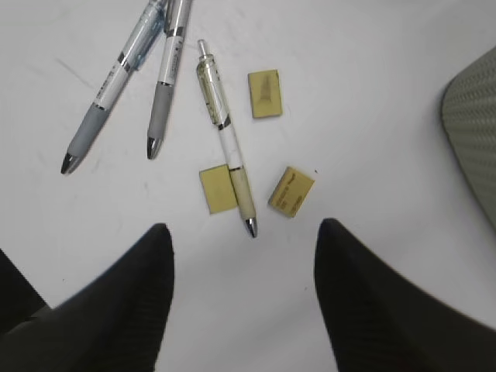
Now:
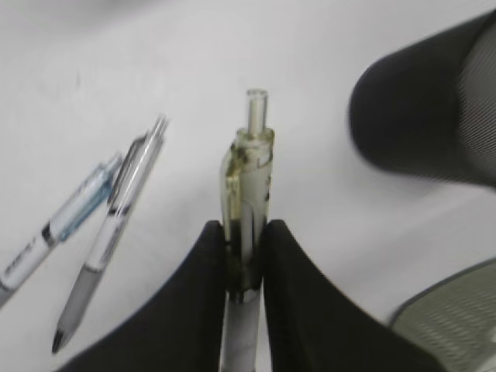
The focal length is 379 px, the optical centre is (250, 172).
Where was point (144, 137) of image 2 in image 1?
out of view
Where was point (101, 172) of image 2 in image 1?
[154, 3]
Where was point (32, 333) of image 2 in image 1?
[128, 151]
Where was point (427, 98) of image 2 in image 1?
out of view
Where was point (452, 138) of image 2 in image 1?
out of view
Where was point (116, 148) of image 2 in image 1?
out of view
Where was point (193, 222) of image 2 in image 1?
[236, 39]
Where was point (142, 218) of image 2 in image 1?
[194, 42]
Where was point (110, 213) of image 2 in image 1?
[168, 35]
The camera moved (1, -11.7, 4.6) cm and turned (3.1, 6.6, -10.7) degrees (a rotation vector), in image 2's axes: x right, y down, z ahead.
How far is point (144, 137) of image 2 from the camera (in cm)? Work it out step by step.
Match in image 1: out of view, so can't triangulate
Depth ≈ 22.0 cm
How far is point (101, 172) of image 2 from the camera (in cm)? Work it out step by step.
Match in image 1: (154, 3)
Lens distortion: small
With the camera's turn undone = (154, 3) rotated by (-3.1, -6.6, 10.7) degrees = (141, 3)
Parallax in y = 3 − 172 = -169 px
Pixels from centre = 3 − 172 = -169 px
Depth = (focal length × move down − pixels from centre × move ahead) / parallax = (379 × (-11.7) − (-169) × 4.6) / (-169) = (-4434.3 − (-777.4)) / (-169) = -3656.9 / (-169) = 21.6 cm
